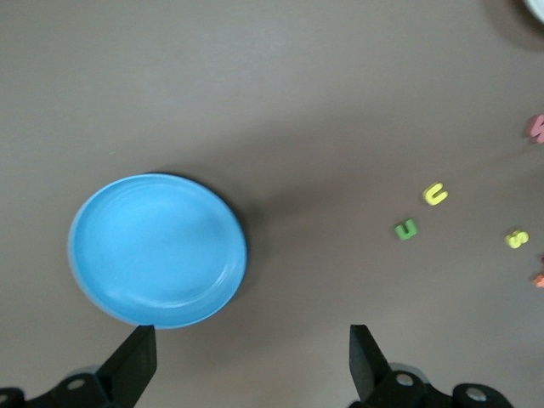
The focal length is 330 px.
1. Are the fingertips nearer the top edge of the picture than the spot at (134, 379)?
yes
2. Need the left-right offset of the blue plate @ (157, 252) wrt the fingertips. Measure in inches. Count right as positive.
-5.2
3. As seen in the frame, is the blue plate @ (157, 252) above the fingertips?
yes
